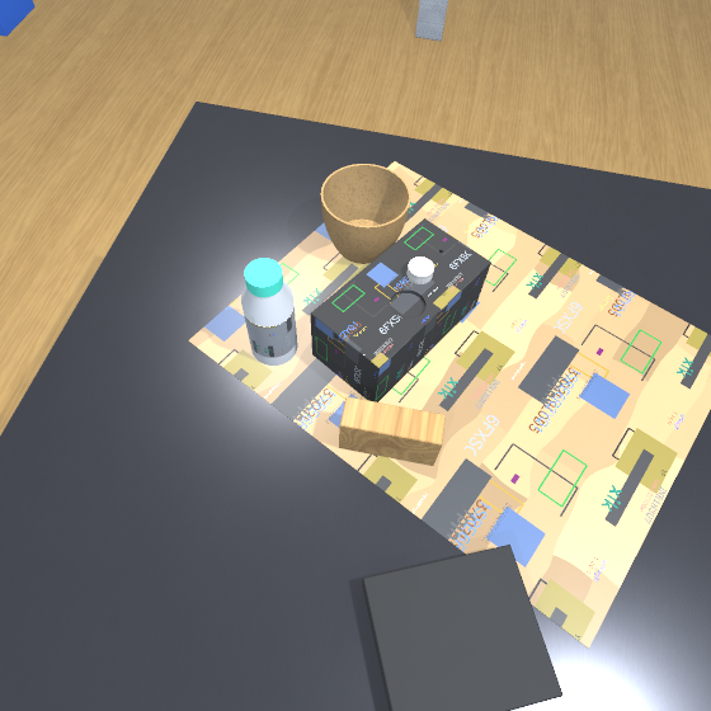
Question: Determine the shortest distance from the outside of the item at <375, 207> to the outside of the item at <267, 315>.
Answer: 9.1 centimeters

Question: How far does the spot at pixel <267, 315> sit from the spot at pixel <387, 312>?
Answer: 10.2 centimeters

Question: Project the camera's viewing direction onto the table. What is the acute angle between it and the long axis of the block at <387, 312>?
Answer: 39 deg

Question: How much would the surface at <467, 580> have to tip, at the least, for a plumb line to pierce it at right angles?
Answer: 0 deg

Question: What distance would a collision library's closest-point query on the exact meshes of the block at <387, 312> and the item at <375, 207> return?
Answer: 1.5 centimeters

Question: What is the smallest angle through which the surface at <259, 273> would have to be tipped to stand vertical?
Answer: 90 deg

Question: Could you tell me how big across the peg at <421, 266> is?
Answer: 2.3 centimeters

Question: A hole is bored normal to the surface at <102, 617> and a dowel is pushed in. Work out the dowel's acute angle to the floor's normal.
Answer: 0 deg

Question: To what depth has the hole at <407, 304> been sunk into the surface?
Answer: 0.4 centimeters

